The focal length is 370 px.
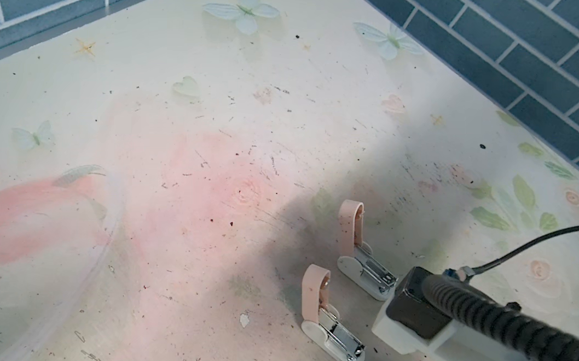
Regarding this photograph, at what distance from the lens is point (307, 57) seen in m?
0.601

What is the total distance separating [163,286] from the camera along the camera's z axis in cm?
32.5

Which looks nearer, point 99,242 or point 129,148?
point 99,242

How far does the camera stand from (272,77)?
54.9 centimetres

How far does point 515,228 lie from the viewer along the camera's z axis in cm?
56.1

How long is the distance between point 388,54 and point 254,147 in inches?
12.17

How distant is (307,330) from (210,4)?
18.18 inches

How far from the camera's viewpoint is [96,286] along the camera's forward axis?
297 mm

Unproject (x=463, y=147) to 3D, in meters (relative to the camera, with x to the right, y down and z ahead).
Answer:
(0.228, -0.033, 0.614)

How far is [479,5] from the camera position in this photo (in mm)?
714

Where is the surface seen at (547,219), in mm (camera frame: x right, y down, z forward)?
(326, 58, 596)

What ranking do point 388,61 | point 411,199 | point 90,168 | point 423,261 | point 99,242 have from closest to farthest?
point 99,242, point 90,168, point 423,261, point 411,199, point 388,61

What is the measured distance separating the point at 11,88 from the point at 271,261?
13.51 inches

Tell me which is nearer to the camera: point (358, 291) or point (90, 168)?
point (90, 168)

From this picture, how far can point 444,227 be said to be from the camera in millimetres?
514

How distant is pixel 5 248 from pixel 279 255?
0.891ft

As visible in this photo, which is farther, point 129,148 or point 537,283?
point 537,283

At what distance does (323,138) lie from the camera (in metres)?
0.520

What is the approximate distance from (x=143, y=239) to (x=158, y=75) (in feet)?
0.720

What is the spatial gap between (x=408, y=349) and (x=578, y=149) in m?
0.598

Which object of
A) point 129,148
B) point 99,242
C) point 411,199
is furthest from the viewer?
point 411,199

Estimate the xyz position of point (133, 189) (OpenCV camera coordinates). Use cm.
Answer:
(-16.4, 0.7, 36.9)

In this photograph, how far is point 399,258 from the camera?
46.0cm
